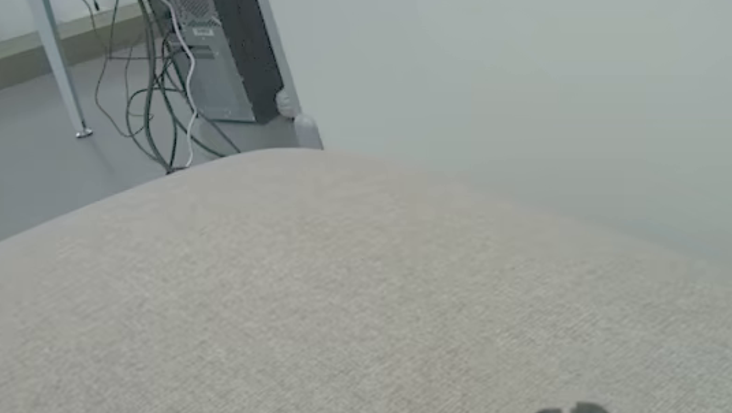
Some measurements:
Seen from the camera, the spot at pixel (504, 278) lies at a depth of 344 mm.
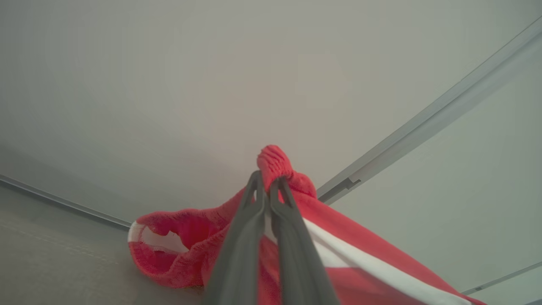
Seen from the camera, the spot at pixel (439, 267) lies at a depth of 605 mm.
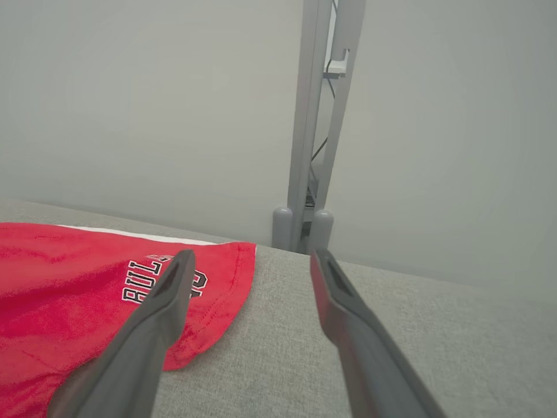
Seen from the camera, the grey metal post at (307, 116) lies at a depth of 422 mm.
